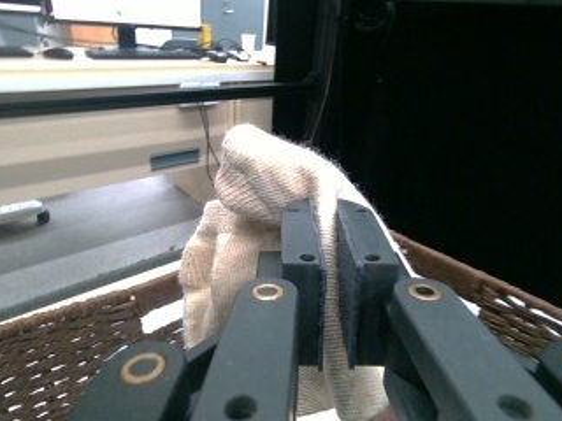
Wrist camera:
Of the sock seen at (x=252, y=199) and the point at (x=394, y=107), the more remote from the camera is the point at (x=394, y=107).
A string stretched from the point at (x=136, y=176) to the sock seen at (x=252, y=199) would measure 1511 mm.
Comparing the point at (x=253, y=230) and the point at (x=540, y=88), the smaller distance from the camera belongs to the point at (x=253, y=230).
The range from the camera to the point at (x=136, y=176) is 1503 mm.
